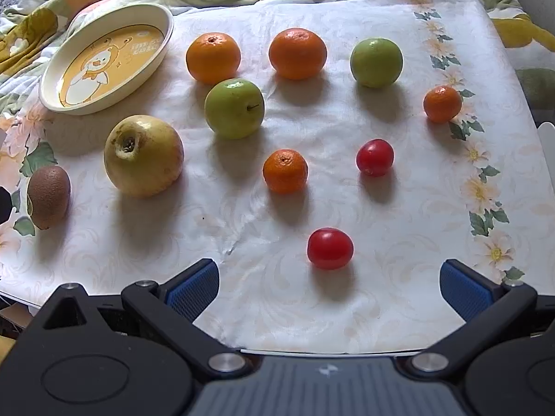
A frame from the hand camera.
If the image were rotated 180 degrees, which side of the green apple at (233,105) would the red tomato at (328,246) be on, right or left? Left
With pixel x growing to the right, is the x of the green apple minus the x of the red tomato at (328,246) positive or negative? Negative
